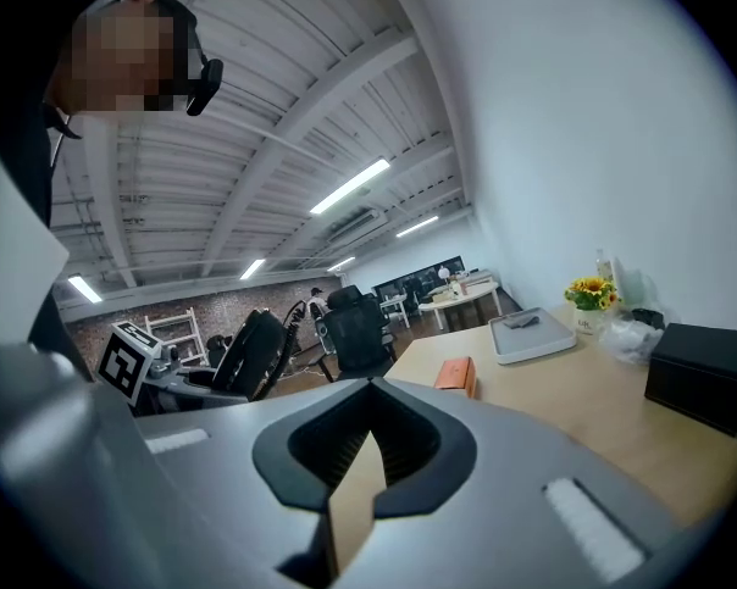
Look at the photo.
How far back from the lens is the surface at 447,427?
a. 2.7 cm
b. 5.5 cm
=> b
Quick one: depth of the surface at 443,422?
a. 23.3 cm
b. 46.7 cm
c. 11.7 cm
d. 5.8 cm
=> d
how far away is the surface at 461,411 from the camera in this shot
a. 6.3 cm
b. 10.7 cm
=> a
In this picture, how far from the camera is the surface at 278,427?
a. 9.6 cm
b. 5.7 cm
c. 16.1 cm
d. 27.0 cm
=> b
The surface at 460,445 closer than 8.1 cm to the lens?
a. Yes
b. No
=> a
